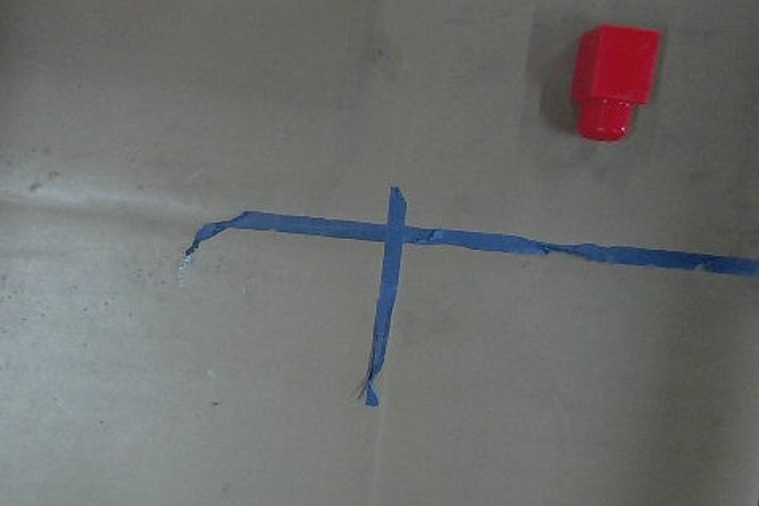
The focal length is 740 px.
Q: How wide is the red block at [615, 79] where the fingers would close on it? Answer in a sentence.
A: Measured across, the red block at [615, 79] comes to 4.2 cm.
